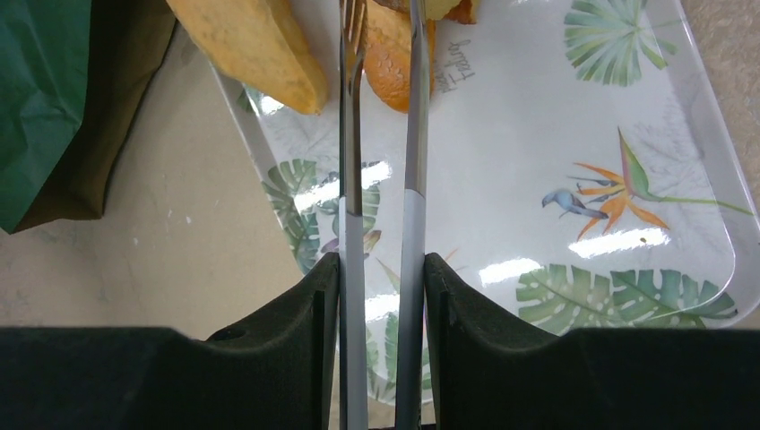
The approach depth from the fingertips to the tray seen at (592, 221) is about 8.7 cm.
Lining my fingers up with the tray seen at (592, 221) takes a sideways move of 14.6 cm right.
